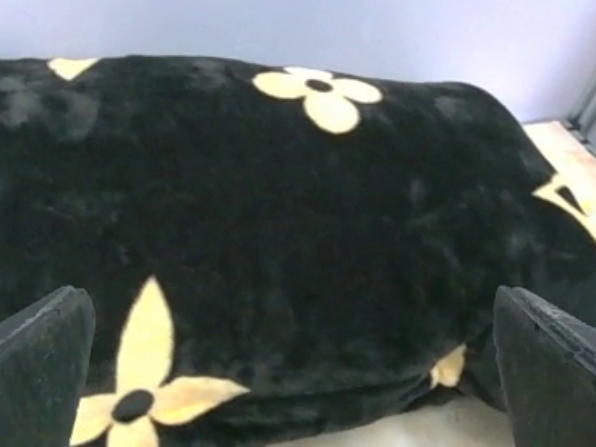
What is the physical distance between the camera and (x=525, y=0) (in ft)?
2.718

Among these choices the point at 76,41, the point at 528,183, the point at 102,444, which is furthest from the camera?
the point at 76,41

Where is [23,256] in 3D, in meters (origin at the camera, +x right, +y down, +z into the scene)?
(-0.157, 0.019, 0.397)

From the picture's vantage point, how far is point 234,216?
444 mm

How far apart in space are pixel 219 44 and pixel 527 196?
33.6 cm

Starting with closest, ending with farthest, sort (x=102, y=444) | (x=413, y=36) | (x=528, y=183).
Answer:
(x=102, y=444)
(x=528, y=183)
(x=413, y=36)

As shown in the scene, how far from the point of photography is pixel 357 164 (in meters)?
0.492

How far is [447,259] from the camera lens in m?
0.489

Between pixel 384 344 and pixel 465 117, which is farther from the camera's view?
pixel 465 117

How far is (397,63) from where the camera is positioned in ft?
2.680

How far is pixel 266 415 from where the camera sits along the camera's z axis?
472 mm

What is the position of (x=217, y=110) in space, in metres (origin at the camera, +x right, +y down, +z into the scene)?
(-0.056, -0.078, 0.484)

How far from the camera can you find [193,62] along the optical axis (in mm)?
535

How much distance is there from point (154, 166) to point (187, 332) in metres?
0.107

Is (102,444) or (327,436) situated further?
(327,436)

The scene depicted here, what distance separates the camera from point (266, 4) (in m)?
0.683

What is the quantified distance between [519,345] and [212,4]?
0.587 m

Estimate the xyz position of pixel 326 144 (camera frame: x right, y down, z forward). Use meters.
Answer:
(0.020, -0.055, 0.491)

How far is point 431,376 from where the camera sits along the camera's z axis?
52.6cm

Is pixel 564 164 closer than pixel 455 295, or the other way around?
pixel 455 295

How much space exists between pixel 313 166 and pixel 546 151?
1.807 ft

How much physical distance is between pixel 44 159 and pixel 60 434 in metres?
0.325

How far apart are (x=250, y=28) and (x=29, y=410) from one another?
24.53 inches
